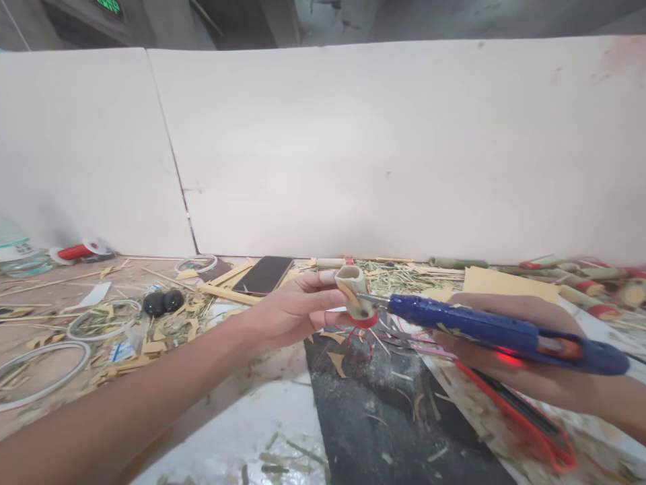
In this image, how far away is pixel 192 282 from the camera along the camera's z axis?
1.337ft

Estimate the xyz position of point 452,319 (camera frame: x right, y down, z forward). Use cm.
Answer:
(7.6, 6.0, 13.0)

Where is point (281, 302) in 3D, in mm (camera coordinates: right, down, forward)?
(-38, 72, 188)

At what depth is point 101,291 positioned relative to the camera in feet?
1.20

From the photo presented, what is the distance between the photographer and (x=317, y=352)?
27.1cm

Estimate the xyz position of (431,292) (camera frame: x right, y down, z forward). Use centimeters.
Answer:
(19.8, 12.1, 40.1)

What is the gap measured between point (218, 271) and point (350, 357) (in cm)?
33.1

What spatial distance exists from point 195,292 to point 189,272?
83 mm

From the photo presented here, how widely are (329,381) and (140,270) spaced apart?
472mm

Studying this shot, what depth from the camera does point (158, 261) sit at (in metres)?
0.48

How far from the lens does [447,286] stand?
42.5cm

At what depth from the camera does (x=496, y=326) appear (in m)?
0.12

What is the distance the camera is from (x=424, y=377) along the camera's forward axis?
0.824 feet

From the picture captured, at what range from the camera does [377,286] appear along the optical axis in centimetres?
40.9

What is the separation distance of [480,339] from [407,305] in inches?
1.69

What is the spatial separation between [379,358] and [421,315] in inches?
7.32

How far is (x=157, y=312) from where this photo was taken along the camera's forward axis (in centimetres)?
31.9
